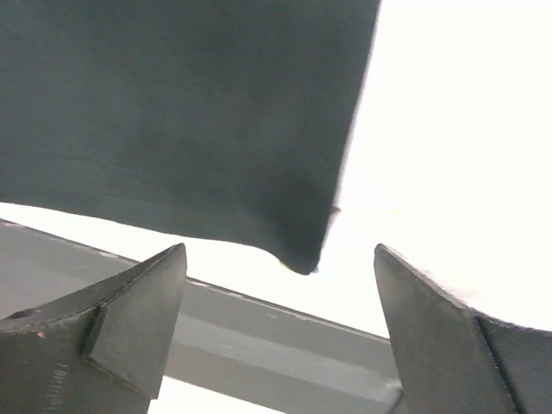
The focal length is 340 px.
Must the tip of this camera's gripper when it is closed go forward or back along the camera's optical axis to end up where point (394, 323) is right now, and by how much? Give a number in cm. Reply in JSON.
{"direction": "back", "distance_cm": 2.7}

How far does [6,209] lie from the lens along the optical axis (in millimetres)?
219

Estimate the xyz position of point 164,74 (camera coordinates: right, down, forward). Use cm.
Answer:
(-5.7, -6.6, 16.1)

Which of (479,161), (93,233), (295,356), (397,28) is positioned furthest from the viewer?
(295,356)

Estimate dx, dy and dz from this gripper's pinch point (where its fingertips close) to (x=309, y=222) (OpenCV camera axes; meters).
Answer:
(0.016, -0.012, 0.040)

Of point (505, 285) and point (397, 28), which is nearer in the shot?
point (397, 28)

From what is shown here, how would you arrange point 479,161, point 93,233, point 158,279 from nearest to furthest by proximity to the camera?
point 158,279, point 479,161, point 93,233

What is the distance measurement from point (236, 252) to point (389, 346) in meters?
0.122

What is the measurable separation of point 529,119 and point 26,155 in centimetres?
26.2

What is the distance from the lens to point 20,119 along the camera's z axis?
0.184 meters

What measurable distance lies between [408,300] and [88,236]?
20.2 cm

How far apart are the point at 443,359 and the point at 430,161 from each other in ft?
0.342

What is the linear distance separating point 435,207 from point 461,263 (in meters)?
0.041

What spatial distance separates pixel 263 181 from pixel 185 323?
130mm

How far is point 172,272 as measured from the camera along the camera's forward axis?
13.1cm

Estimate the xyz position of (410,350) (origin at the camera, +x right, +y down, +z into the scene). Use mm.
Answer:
(41, 44, 107)

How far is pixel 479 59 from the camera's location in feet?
0.456

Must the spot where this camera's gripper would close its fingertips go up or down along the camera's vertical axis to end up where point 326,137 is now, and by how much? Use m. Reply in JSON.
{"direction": "up", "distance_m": 0.054}

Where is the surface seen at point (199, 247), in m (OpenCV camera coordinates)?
(-0.052, 0.022, 0.211)

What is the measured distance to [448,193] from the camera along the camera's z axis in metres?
0.170

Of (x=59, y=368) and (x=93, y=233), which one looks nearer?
(x=59, y=368)

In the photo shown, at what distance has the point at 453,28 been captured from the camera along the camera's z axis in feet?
0.442

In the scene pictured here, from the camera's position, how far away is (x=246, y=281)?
220 millimetres

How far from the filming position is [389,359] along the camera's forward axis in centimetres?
23.5

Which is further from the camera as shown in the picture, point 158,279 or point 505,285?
point 505,285

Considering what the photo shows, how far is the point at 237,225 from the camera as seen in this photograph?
0.199m

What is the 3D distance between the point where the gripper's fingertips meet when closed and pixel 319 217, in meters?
0.046
